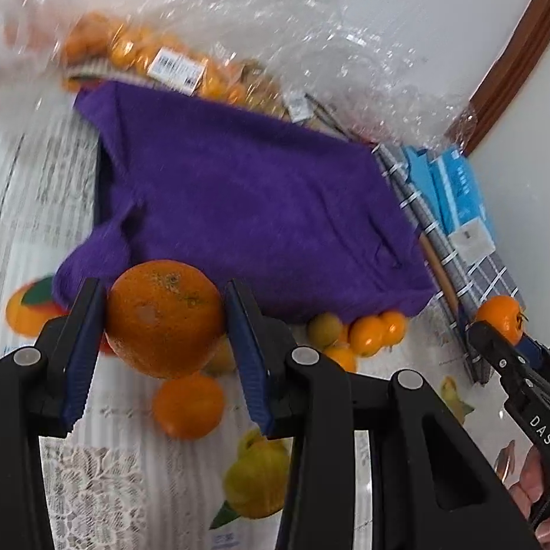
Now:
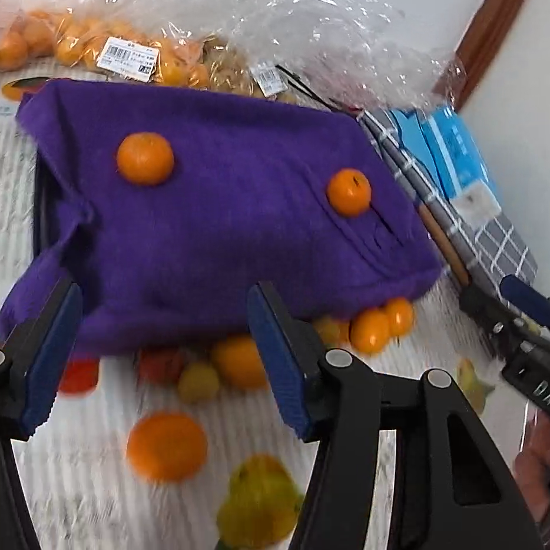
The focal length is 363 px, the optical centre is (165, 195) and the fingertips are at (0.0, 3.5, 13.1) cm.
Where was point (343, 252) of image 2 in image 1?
[348, 264]
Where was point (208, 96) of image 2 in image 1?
[243, 113]
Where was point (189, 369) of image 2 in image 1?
[216, 341]
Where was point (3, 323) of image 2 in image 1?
[58, 284]
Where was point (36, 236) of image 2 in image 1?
[92, 212]
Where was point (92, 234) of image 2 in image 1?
[140, 217]
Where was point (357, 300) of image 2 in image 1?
[357, 307]
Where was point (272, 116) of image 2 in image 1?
[298, 139]
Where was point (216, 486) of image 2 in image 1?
[227, 450]
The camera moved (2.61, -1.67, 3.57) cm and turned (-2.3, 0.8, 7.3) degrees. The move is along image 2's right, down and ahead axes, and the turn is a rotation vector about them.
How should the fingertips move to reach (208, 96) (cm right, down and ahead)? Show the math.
Same point in image 1: (243, 113)
Lens distortion: too large to triangulate
Estimated depth ≈ 32.1 cm
Right of the camera ≈ 3.9 cm
Down from the camera ≈ -9.0 cm
Offset = (right, down, depth) - fingertips = (3.9, -9.0, 32.1) - (0.0, 3.5, 13.1) = (3.9, -12.5, 19.0) cm
Would closing now pinch that exact spot? no
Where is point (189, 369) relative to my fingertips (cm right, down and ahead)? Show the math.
Same point in image 1: (216, 341)
Lens distortion: too large to triangulate
Estimated depth ≈ 18.0 cm
Right of the camera ≈ 1.3 cm
Down from the camera ≈ 9.4 cm
Offset = (right, down, depth) - fingertips = (1.3, 9.4, 18.0) - (0.0, 3.5, 13.1) = (1.3, 5.9, 4.9) cm
Would closing now pinch that exact spot? no
